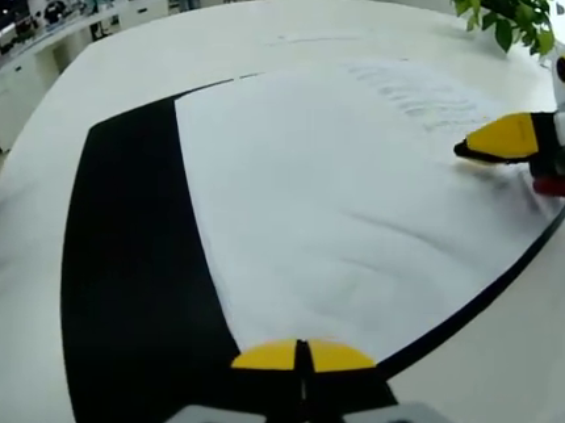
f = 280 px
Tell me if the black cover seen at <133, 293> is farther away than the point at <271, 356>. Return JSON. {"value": true}
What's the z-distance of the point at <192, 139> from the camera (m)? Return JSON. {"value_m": 0.223}
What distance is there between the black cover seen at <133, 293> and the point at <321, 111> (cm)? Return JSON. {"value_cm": 20.8}
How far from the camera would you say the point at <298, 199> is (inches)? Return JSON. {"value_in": 6.8}
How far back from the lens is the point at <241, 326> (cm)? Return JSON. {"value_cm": 12.6}
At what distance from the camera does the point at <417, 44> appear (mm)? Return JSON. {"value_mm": 443}
